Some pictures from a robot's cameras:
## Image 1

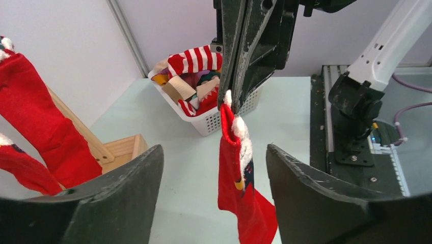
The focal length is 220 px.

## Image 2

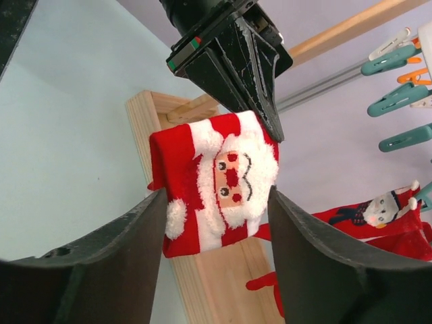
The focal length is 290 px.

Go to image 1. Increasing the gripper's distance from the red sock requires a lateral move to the right.
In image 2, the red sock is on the right.
